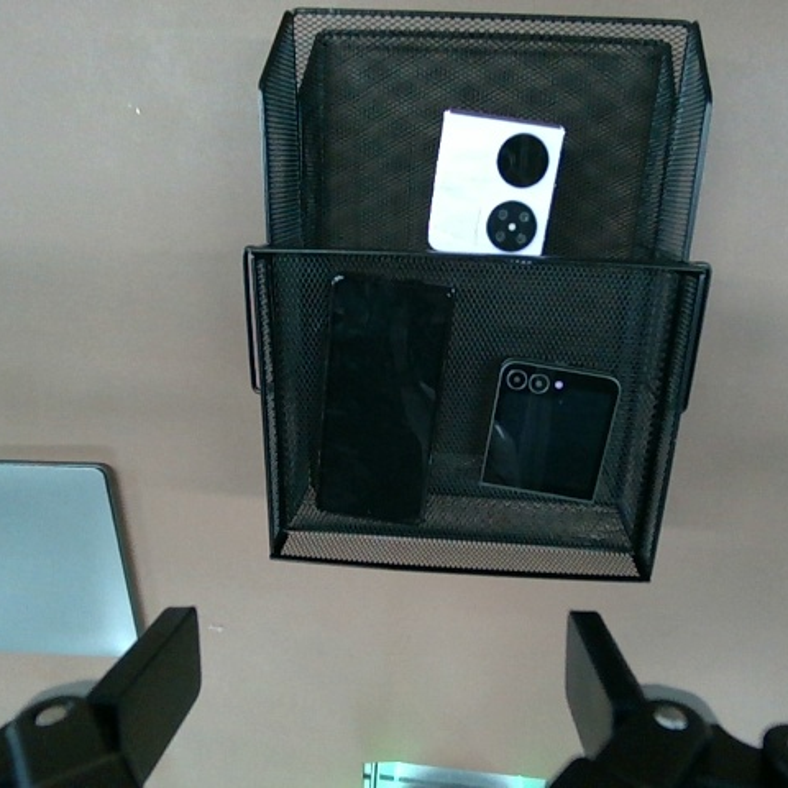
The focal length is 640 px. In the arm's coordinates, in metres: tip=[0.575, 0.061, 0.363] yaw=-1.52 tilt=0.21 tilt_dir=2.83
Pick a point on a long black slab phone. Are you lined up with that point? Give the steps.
Long black slab phone: at (381, 396)
Spot straight below the gripper: (436, 382)
Offset right in the image ~ -0.034 m
Offset up in the image ~ -0.009 m
Image right, in the arm's axes = (cos(yaw), sin(yaw)) = (cos(-1.52), sin(-1.52)) = (0.051, -0.999)
Image up, in the arm's axes = (-sin(yaw), cos(yaw)) = (0.999, 0.051)
Move = offset right * image right + offset up * image up = -0.034 * (0.051, -0.999) + (-0.009) * (0.999, 0.051) = (-0.011, 0.034) m
Target = tip + move = (0.575, 0.061) + (-0.011, 0.034) = (0.564, 0.095) m
Distance to move = sqrt((-0.011)**2 + 0.034**2) = 0.036 m
Lined up (within 0.02 m)? 0.036 >= 0.02, so no
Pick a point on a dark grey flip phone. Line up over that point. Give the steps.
Dark grey flip phone: at (550, 430)
Spot straight below the gripper: (436, 382)
Offset right in the image ~ 0.069 m
Offset up in the image ~ -0.030 m
Image right, in the arm's axes = (cos(yaw), sin(yaw)) = (cos(-1.52), sin(-1.52)) = (0.051, -0.999)
Image up, in the arm's axes = (-sin(yaw), cos(yaw)) = (0.999, 0.051)
Move = offset right * image right + offset up * image up = 0.069 * (0.051, -0.999) + (-0.030) * (0.999, 0.051) = (-0.026, -0.070) m
Target = tip + move = (0.575, 0.061) + (-0.026, -0.070) = (0.549, -0.009) m
Distance to move = sqrt((-0.026)**2 + (-0.070)**2) = 0.075 m
Lined up to begin with (within 0.02 m)? 0.075 >= 0.02, so no
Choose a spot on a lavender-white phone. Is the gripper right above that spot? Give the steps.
Lavender-white phone: at (496, 183)
Spot straight below the gripper: (436, 382)
Offset right in the image ~ 0.035 m
Offset up in the image ~ 0.113 m
Image right, in the arm's axes = (cos(yaw), sin(yaw)) = (cos(-1.52), sin(-1.52)) = (0.051, -0.999)
Image up, in the arm's axes = (-sin(yaw), cos(yaw)) = (0.999, 0.051)
Move = offset right * image right + offset up * image up = 0.035 * (0.051, -0.999) + 0.113 * (0.999, 0.051) = (0.115, -0.029) m
Target = tip + move = (0.575, 0.061) + (0.115, -0.029) = (0.690, 0.032) m
Distance to move = sqrt(0.115**2 + (-0.029)**2) = 0.119 m
Lined up (within 0.02 m)? 0.119 >= 0.02, so no
